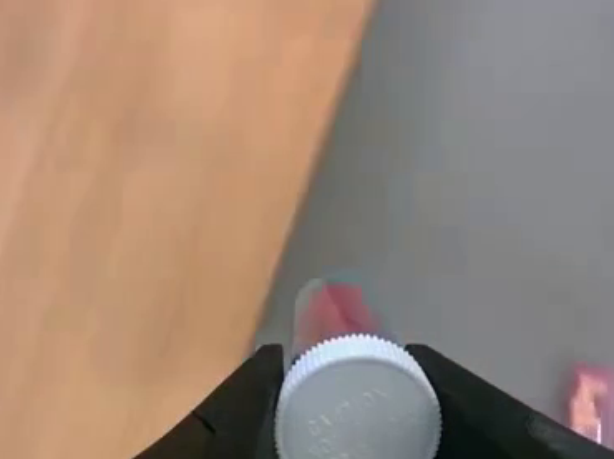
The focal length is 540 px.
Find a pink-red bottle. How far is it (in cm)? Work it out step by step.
Location: (357, 420)
Opposite edges: (284, 379), (439, 408)
Size in the image = sqrt((439 - 284)^2 + (408 - 379)^2) = 158 px
Physical size ≈ 2.4 cm
Depth = focal length * physical size / size in the image = 540 * 2.4 / 158 = 8.2 cm
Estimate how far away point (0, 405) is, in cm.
18.3
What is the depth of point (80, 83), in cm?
17.5
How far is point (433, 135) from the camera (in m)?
0.23
